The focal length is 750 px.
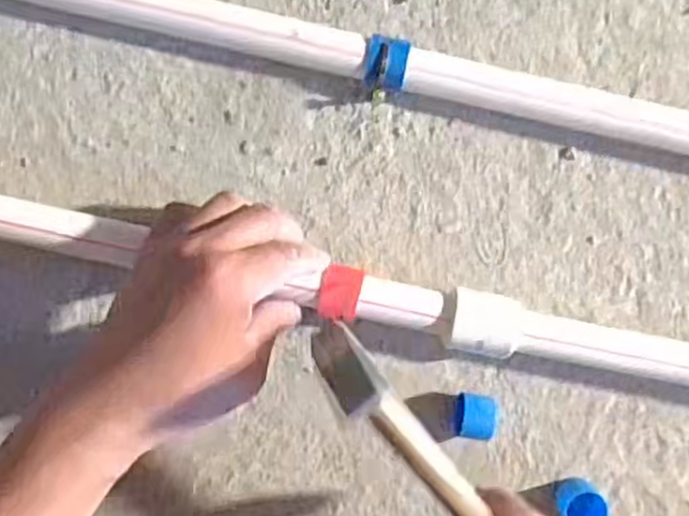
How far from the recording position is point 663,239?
0.476 metres

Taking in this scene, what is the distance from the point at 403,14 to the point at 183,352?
9.51 inches

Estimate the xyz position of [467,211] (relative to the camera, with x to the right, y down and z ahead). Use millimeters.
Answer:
(77, -30, 467)

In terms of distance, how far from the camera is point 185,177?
0.455 m

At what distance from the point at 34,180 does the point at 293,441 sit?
223 millimetres

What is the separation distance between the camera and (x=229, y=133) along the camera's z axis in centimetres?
45.3

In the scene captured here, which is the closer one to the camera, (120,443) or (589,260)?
(120,443)

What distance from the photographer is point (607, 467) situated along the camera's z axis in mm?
490

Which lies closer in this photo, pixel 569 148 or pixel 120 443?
pixel 120 443

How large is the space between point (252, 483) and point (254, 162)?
19.8cm

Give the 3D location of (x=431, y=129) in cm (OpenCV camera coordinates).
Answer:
(5.4, -8.0, 46.0)

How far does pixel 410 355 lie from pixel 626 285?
0.146 meters

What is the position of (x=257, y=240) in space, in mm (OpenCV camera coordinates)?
(-46, -10, 397)

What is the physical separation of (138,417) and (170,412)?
0.050 ft

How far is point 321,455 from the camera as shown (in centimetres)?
47.7

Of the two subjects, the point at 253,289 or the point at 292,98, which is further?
the point at 292,98

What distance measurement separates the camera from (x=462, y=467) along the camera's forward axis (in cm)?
48.5

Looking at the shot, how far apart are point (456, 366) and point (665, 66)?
0.232 meters

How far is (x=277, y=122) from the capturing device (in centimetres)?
45.4

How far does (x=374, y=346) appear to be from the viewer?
0.471 meters

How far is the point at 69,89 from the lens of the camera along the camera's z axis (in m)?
0.446
